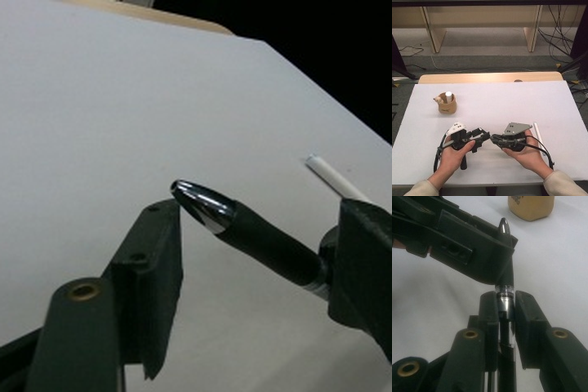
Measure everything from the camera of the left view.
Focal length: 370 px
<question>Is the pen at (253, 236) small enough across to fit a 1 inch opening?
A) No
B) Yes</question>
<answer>B)</answer>
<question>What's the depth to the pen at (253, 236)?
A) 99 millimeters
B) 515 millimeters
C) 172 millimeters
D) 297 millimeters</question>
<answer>A)</answer>
